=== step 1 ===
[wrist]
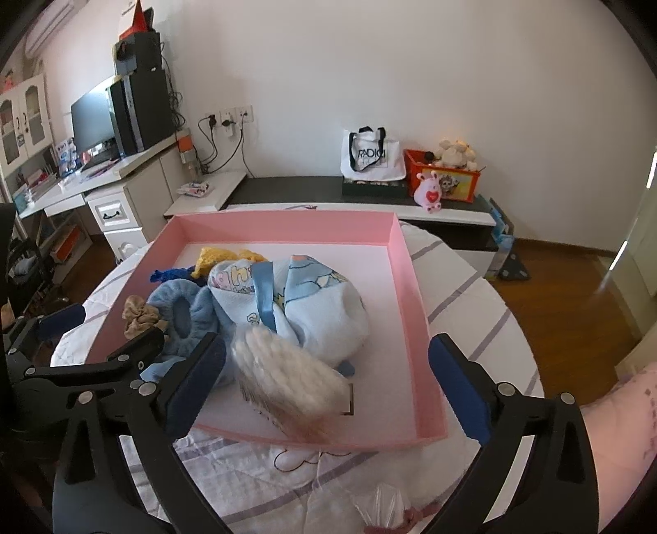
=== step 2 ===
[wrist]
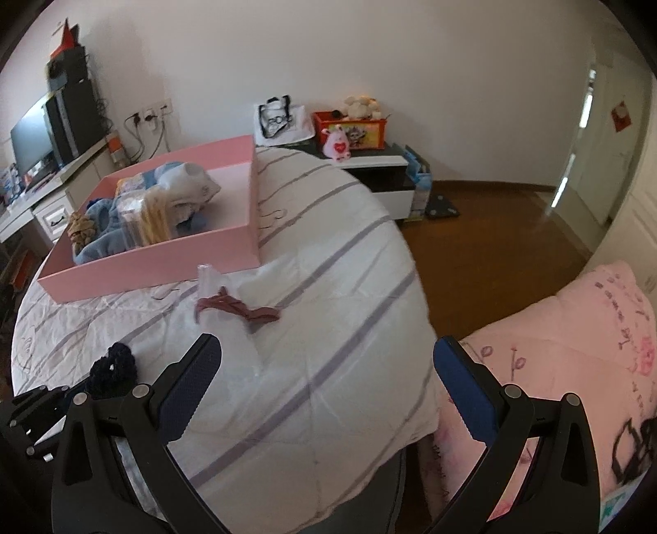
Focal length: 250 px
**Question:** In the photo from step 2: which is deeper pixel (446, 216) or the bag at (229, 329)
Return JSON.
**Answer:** {"estimate": "pixel (446, 216)"}

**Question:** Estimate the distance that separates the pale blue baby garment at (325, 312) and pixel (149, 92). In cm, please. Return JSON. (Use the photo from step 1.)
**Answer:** {"estimate_cm": 131.5}

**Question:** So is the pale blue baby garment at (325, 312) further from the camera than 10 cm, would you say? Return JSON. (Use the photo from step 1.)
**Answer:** {"estimate": true}

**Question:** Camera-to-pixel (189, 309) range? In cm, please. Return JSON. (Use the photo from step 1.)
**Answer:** {"estimate_cm": 19.5}

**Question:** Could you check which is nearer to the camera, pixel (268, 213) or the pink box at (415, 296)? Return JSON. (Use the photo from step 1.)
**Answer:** {"estimate": "pink box at (415, 296)"}

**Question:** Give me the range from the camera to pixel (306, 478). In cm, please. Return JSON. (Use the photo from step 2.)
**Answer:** {"estimate_cm": 11.0}

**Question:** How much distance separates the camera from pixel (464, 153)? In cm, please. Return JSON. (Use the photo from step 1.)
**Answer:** {"estimate_cm": 100.5}

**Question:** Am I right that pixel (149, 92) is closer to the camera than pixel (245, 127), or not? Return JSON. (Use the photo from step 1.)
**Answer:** {"estimate": true}

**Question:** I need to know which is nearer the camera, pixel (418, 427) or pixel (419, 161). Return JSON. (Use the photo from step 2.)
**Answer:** {"estimate": "pixel (418, 427)"}

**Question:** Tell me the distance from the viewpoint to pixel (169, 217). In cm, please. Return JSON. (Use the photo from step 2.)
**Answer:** {"estimate_cm": 20.0}

